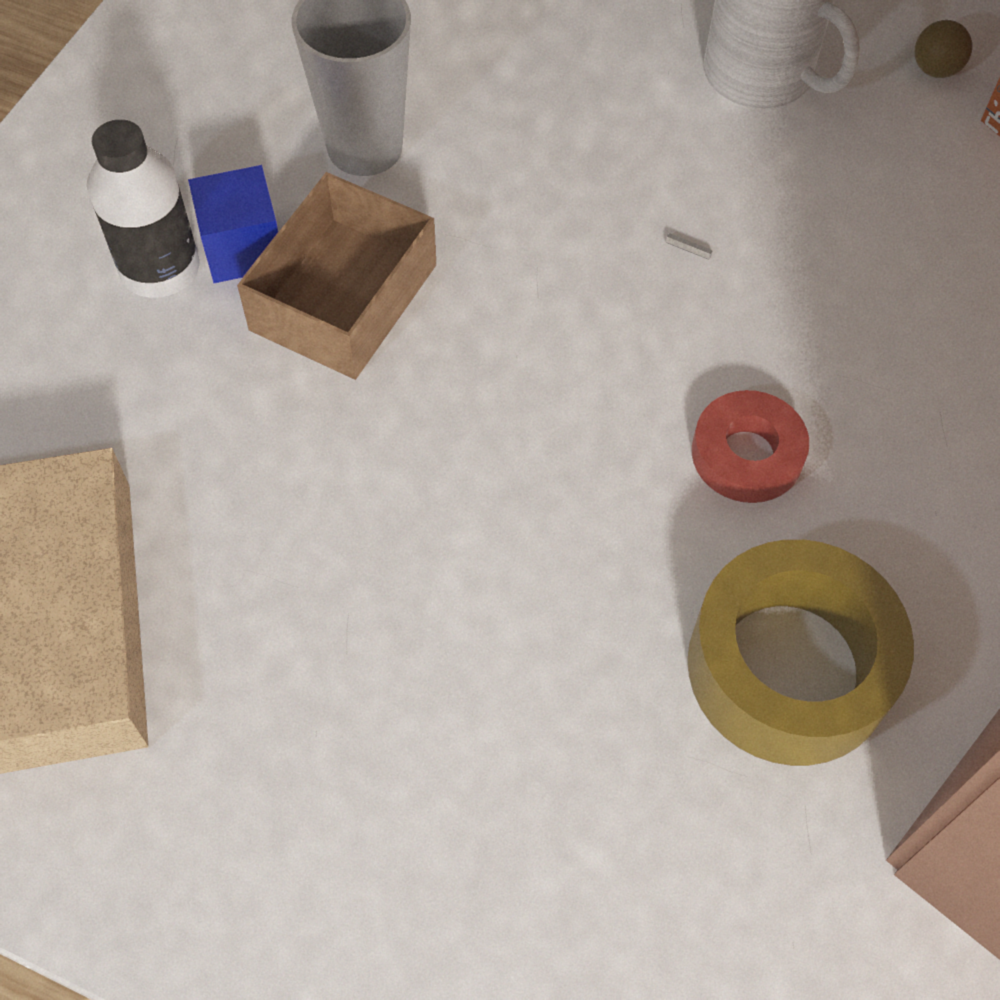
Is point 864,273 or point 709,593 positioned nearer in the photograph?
point 709,593

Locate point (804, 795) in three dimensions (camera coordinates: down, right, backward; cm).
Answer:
(15.9, 16.4, -73.7)

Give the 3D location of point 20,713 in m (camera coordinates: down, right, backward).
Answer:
(0.110, -0.248, -0.707)

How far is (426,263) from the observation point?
2.915 feet

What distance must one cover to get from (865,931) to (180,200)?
0.58 metres

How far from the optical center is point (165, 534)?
809 mm

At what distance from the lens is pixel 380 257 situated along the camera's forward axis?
0.91 meters

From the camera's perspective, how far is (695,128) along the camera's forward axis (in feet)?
3.18

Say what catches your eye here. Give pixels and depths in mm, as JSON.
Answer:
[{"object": "bottle", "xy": [141, 212], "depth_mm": 822}]

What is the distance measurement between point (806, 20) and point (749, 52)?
0.145 feet

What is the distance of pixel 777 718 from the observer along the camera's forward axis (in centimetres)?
70.8

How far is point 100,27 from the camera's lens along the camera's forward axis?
101.1 cm

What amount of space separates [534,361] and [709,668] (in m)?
0.25

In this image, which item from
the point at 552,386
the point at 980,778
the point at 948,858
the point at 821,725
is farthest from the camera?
the point at 552,386

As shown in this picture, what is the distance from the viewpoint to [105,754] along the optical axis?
0.74 metres

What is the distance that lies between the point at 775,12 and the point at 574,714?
485 millimetres

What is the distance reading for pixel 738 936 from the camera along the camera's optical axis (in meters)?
0.70

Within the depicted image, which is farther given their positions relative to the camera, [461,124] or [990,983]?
[461,124]
